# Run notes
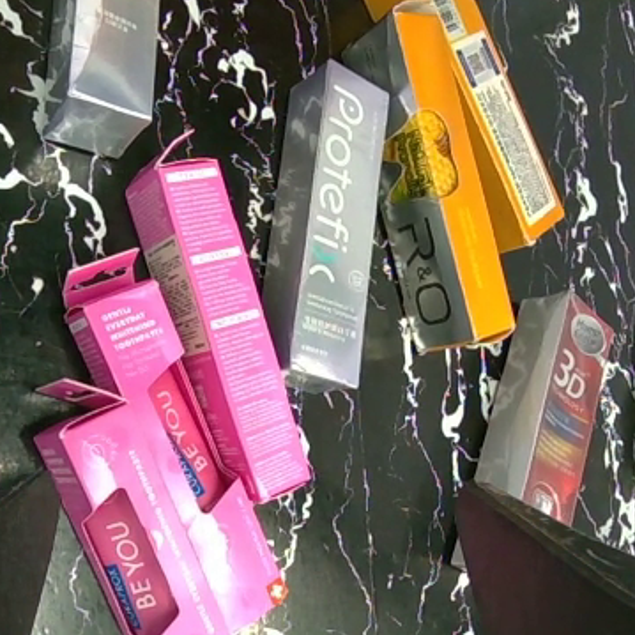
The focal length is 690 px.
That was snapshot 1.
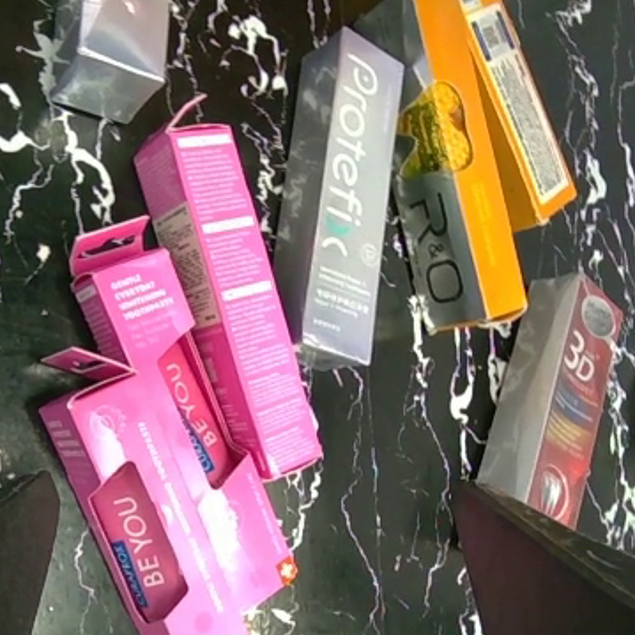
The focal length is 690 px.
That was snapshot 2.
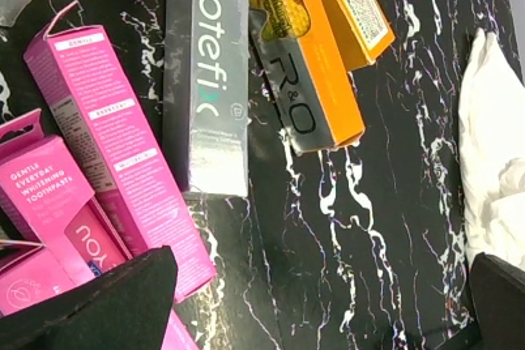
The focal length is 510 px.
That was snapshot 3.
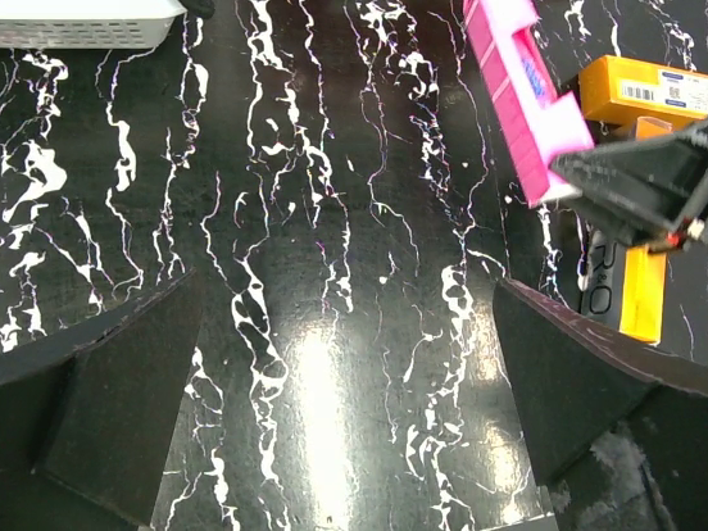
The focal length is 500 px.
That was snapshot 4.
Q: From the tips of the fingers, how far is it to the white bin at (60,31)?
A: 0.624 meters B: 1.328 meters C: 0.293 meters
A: C
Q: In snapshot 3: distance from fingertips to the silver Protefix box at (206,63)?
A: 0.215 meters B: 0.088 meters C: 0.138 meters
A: A
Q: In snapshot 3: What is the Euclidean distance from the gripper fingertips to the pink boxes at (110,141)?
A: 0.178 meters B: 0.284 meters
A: A
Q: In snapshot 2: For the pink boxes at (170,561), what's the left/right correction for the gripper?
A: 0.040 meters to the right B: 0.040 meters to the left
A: B
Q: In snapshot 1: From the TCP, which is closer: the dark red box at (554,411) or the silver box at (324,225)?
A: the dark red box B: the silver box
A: B
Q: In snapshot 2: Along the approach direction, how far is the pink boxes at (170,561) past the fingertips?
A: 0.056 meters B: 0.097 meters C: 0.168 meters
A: A
